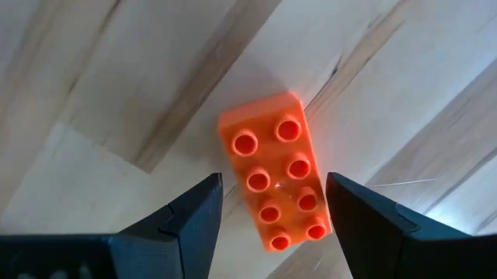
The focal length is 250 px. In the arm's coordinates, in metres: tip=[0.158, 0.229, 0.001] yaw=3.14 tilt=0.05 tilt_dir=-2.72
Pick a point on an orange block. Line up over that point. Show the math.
Orange block: at (276, 182)
Where the gripper would land: (278, 182)
Error right in the image ≈ -0.002 m
Error up in the image ≈ 0.004 m
Image right, in the arm's axes = (cos(yaw), sin(yaw)) = (cos(3.14), sin(3.14)) = (-1.000, 0.002)
Image up, in the arm's axes = (-sin(yaw), cos(yaw)) = (-0.002, -1.000)
Move = error right · image right + error up · image up = -0.002 · (-1.000, 0.002) + 0.004 · (-0.002, -1.000) = (0.002, -0.004) m
Goal = tip + move = (0.158, 0.229) + (0.002, -0.004) = (0.160, 0.225) m
Length of the move = √(0.002² + (-0.004)²) = 0.004 m
Already lined up (within 0.02 m)? 0.004 < 0.02, so yes
